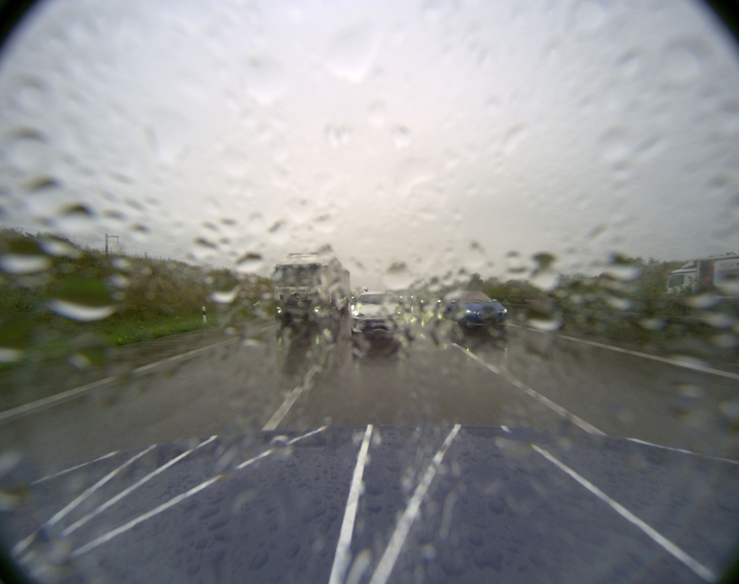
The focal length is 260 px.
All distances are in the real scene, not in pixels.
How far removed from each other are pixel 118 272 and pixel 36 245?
327cm

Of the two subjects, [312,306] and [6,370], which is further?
[312,306]

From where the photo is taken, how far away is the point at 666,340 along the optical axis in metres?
6.15

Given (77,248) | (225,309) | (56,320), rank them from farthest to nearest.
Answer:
(225,309), (77,248), (56,320)

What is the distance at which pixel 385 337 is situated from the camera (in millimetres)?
8993

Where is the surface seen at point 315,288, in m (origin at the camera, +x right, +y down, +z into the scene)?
(-2.72, -0.32, 12.77)

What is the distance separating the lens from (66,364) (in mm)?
7409

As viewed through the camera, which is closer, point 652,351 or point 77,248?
point 652,351

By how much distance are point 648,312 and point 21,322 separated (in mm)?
20801

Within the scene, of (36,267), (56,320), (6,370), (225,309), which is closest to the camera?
(6,370)

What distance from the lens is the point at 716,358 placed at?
5.47m

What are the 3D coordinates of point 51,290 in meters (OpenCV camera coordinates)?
(-14.57, -0.22, 11.82)

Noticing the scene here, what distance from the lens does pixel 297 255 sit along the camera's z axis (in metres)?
15.6

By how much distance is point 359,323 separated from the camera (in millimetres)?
8309

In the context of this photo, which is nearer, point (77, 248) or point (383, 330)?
point (383, 330)

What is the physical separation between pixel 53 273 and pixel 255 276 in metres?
24.1

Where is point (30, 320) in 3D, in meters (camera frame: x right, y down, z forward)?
(-12.86, 0.98, 9.79)

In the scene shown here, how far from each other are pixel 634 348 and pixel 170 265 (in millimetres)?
28708

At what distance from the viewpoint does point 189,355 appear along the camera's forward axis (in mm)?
7543

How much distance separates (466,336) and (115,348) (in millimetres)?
12286

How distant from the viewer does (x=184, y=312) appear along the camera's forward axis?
1678 centimetres

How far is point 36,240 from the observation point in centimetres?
1329

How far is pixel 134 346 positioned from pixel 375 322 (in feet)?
29.7
